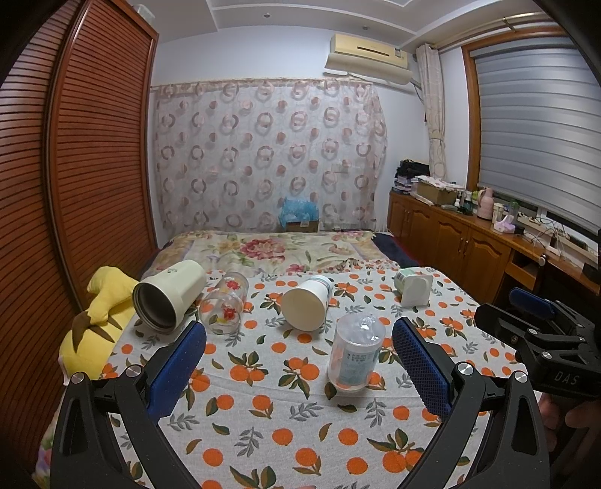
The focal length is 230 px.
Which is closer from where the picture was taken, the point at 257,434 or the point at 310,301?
the point at 257,434

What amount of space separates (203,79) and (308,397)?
249.1 centimetres

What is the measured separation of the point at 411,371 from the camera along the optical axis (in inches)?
3.39

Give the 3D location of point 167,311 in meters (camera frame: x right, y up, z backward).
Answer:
(-0.230, -0.096, -0.346)

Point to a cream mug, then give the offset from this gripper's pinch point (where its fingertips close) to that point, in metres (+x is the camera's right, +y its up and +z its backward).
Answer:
[169,295], offset (-0.186, -0.022, -0.158)

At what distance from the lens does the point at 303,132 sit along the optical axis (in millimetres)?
1973

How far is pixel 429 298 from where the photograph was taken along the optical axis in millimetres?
420

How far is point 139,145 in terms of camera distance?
944 millimetres

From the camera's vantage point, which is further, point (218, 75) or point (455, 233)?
point (218, 75)

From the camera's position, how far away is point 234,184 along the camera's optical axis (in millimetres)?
2063

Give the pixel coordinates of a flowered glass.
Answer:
[224, 303]

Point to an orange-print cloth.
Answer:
[263,406]

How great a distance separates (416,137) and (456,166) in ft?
2.041

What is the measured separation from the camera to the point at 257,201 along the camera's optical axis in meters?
2.166

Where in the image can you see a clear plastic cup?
(356, 353)

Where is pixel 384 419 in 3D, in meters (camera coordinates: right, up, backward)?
(0.095, -0.183, -0.198)

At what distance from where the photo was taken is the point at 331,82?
177.5cm

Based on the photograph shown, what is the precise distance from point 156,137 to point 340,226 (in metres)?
2.092

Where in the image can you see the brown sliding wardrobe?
[75,188]

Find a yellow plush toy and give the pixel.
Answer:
(98, 324)

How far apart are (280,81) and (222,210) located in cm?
139.2

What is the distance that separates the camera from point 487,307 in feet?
0.386

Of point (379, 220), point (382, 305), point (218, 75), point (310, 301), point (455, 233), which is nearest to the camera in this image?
point (310, 301)
